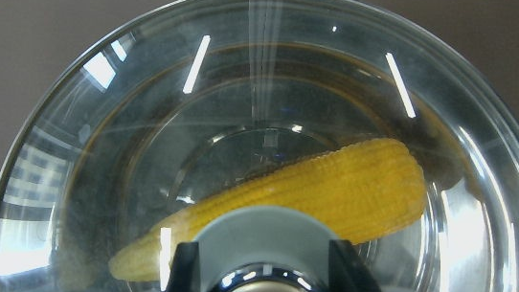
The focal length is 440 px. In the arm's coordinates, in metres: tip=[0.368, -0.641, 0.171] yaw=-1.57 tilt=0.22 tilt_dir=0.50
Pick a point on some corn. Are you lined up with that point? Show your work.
Corn: pixel (324, 188)
Where the gripper would land: (263, 265)
Error right in the image ≈ 0.029 m
Error up in the image ≈ 0.021 m
Image right, in the arm's axes = (cos(yaw), sin(yaw)) = (cos(-1.57), sin(-1.57)) = (0.001, -1.000)
Image up, in the arm's axes = (-sin(yaw), cos(yaw)) = (1.000, 0.001)
Move = error right × image right + error up × image up = 0.029 × (0.001, -1.000) + 0.021 × (1.000, 0.001) = (0.021, -0.029) m
Goal = tip + move = (0.368, -0.641) + (0.021, -0.029) = (0.389, -0.670) m
Distance to move = √(0.021² + (-0.029)²) = 0.036 m
Lined up (within 0.02 m)? 0.036 ≥ 0.02, so no
